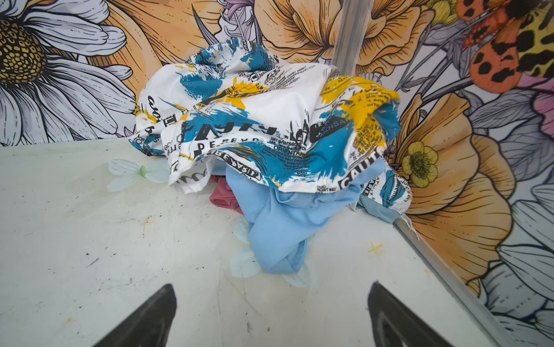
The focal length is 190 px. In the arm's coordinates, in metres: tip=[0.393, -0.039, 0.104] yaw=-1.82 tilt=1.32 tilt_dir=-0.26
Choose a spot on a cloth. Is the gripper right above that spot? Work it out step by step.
Cloth: pixel (254, 111)
Going straight down, the gripper lands at: (264, 346)
Error right in the picture ~ -0.016 m
Error up in the picture ~ 0.154 m
Picture right, in the arm's axes = (cos(yaw), sin(yaw)) = (cos(-1.82), sin(-1.82)) = (-0.247, -0.969)
Picture up, in the arm's axes = (-sin(yaw), cos(yaw)) = (0.969, -0.247)
Move = error right * picture right + error up * picture up = -0.016 * (-0.247, -0.969) + 0.154 * (0.969, -0.247) = (0.153, -0.023) m
New position = tip + move = (0.393, -0.039) + (0.153, -0.023) = (0.546, -0.062) m
Length of the move = sqrt(0.153**2 + (-0.023)**2) = 0.155 m
Lined up (within 0.02 m)? 0.155 >= 0.02, so no
